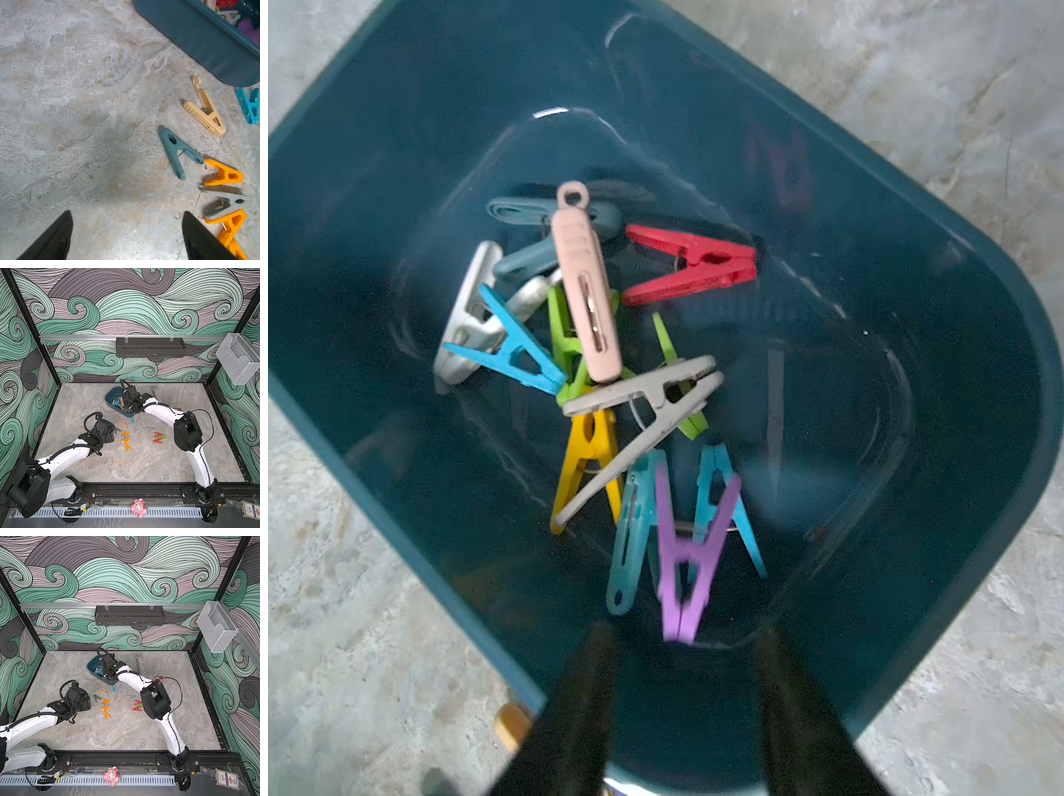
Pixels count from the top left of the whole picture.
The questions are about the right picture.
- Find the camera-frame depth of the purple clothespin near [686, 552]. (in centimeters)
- 15.9 cm
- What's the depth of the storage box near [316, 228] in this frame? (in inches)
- 7.1 in
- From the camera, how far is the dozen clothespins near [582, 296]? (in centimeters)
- 16.7 cm
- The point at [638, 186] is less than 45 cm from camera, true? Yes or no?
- yes
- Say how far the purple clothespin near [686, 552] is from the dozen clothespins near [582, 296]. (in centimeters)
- 9.5 cm
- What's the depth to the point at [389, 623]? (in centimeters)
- 19.2 cm
